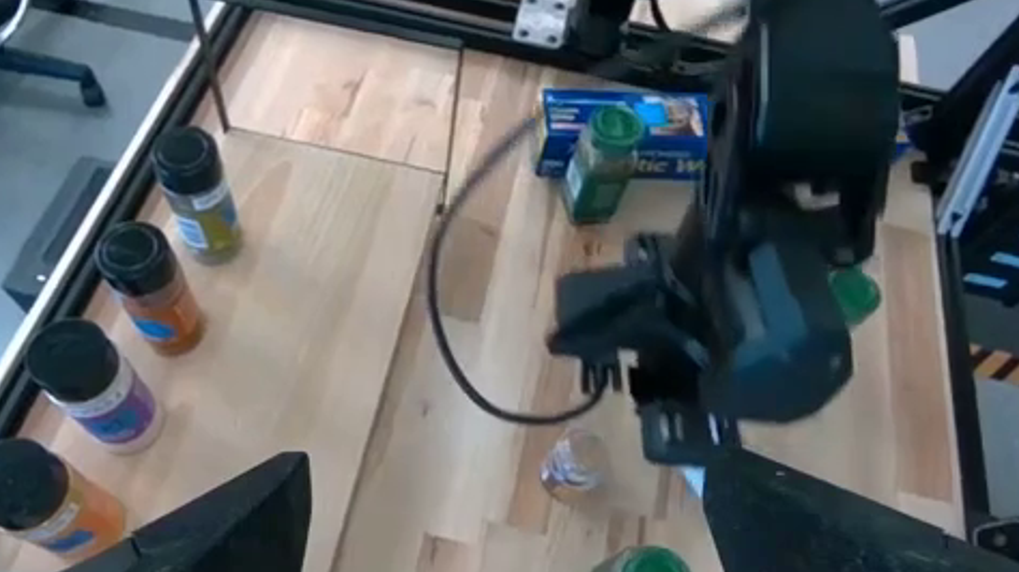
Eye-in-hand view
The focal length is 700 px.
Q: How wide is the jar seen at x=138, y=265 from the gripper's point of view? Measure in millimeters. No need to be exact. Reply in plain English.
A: The jar seen at x=138, y=265 has a width of 40mm.
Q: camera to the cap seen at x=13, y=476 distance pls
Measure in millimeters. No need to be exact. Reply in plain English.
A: From the look of it, the cap seen at x=13, y=476 is 354mm from the camera.
